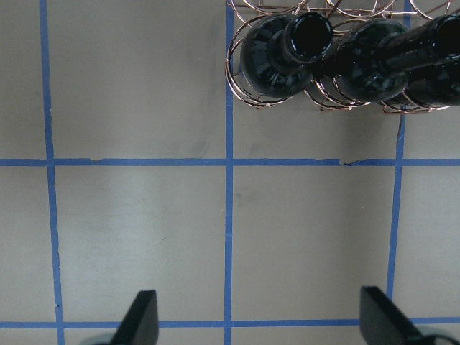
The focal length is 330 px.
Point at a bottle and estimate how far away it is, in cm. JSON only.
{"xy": [369, 61], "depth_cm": 27.9}
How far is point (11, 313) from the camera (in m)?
0.481
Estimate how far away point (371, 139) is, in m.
0.461
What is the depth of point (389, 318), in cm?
11.8
